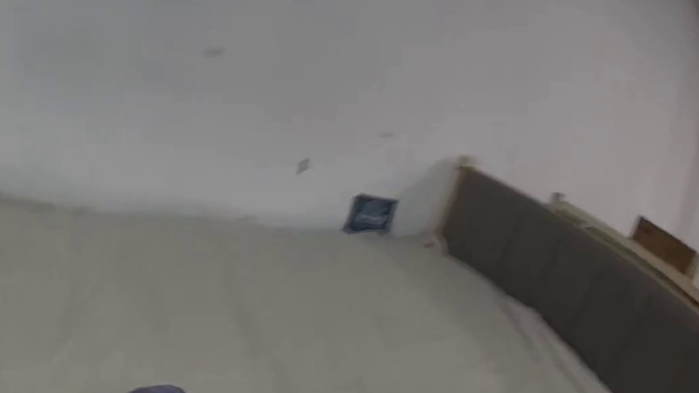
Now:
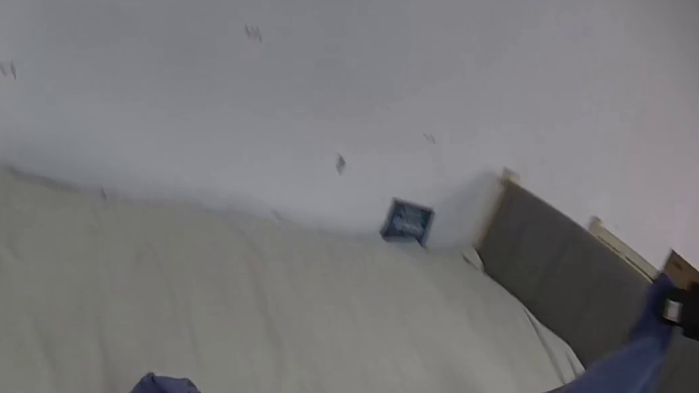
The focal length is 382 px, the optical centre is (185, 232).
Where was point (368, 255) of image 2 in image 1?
[336, 249]
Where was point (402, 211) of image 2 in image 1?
[365, 205]
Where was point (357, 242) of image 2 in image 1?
[324, 237]
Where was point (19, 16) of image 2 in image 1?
out of view
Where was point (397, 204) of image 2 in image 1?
[360, 199]
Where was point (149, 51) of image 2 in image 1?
[115, 73]
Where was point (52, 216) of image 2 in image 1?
[35, 234]
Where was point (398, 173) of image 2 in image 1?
[358, 169]
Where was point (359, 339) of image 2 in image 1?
[330, 324]
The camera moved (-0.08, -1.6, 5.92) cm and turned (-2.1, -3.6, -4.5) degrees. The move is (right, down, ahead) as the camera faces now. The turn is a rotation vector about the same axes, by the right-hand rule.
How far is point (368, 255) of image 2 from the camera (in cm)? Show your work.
Same point in image 1: (336, 249)
Lens distortion: too large to triangulate
Depth by eye ≈ 94.7 cm
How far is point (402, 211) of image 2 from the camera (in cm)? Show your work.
Same point in image 1: (365, 205)
Lens distortion: too large to triangulate
Depth by eye ≈ 111.0 cm
